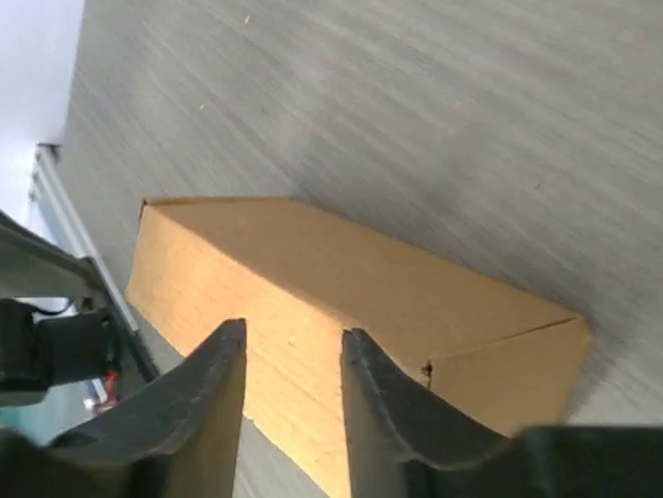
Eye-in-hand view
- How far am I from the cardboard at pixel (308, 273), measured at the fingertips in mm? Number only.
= 57
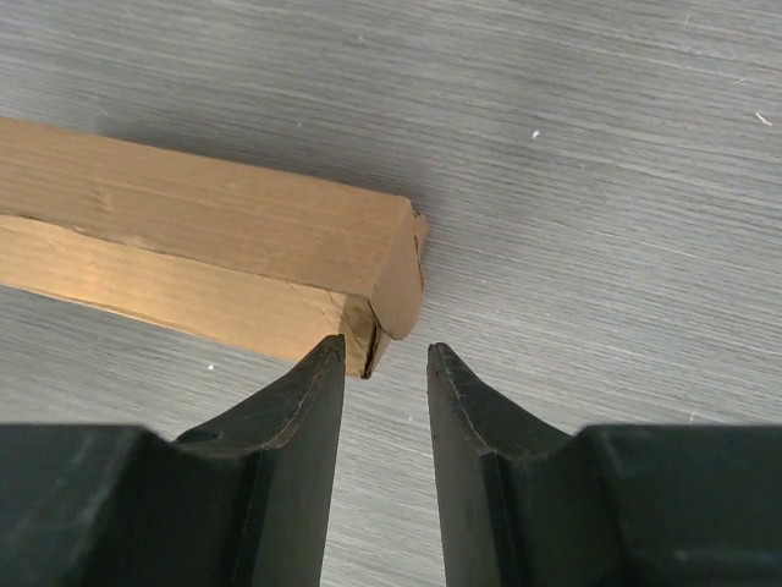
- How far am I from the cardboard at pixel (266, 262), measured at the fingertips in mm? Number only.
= 47
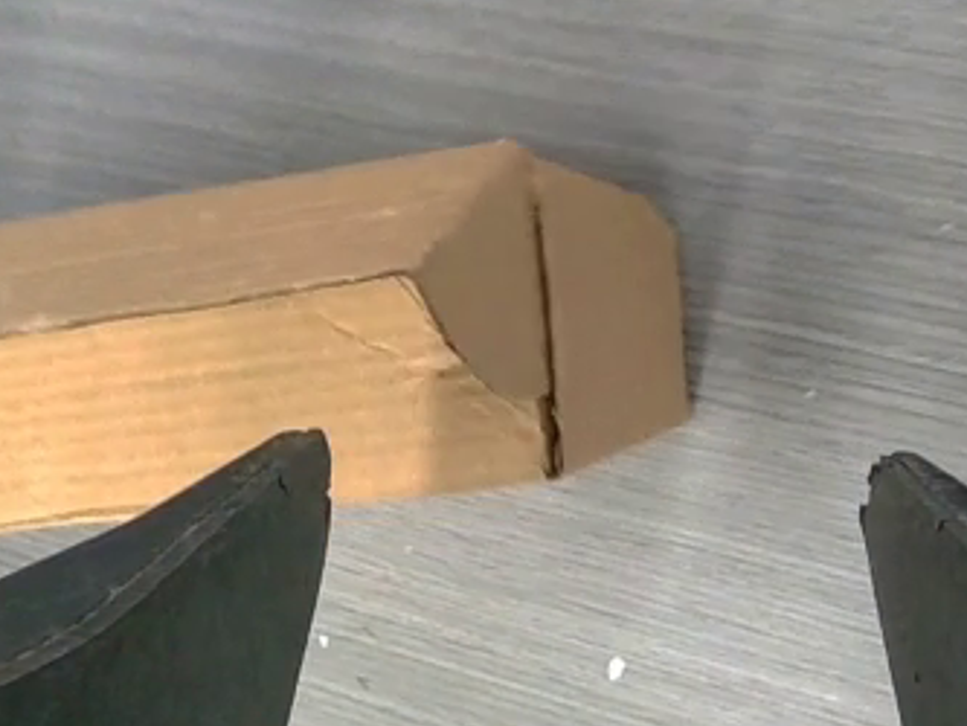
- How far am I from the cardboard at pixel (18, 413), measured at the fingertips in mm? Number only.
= 127
